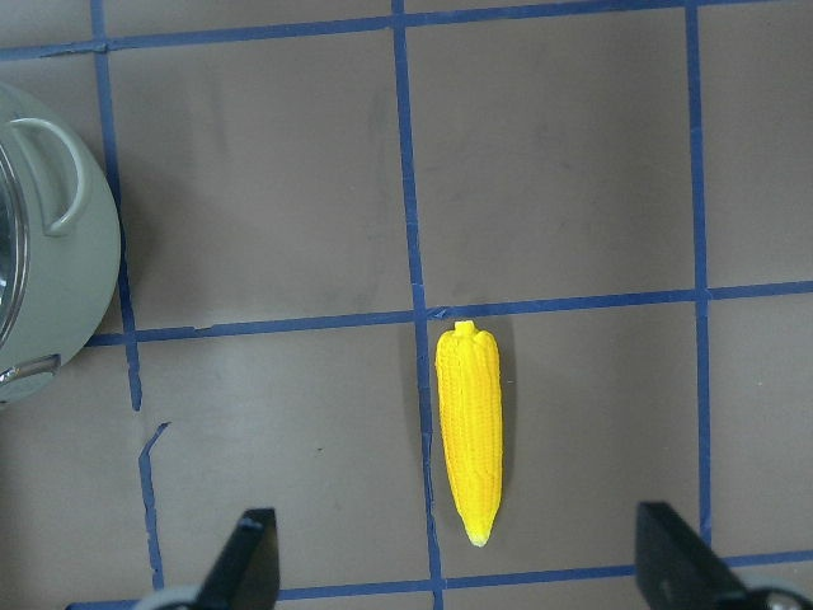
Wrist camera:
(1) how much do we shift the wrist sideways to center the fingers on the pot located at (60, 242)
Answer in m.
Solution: 0.240 metres left.
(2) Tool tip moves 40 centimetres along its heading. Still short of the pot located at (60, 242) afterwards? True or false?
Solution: False.
